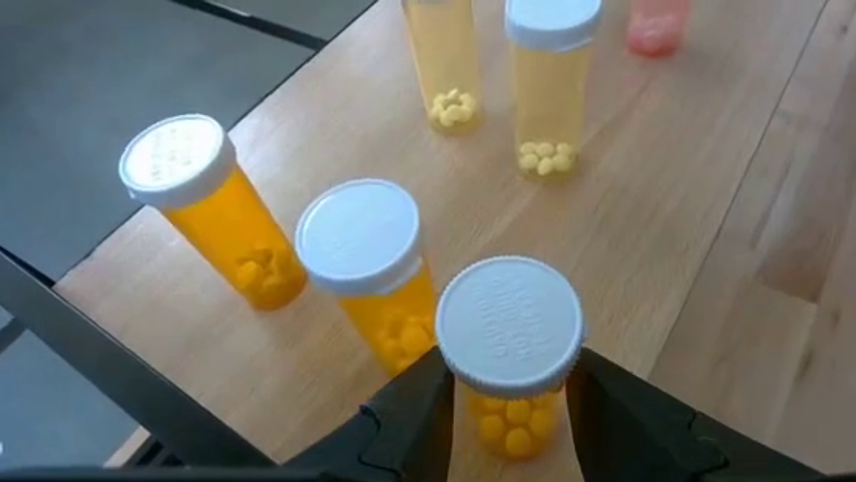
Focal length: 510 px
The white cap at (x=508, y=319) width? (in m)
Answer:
0.025 metres
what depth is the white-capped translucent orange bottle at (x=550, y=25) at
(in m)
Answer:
0.132 metres
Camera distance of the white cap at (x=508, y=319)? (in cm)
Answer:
8.6 centimetres
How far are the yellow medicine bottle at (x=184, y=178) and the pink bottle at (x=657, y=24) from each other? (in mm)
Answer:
185 millimetres
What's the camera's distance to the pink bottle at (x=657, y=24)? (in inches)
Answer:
8.0 inches
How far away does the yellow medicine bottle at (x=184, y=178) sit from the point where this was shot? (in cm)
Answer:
11.8 centimetres
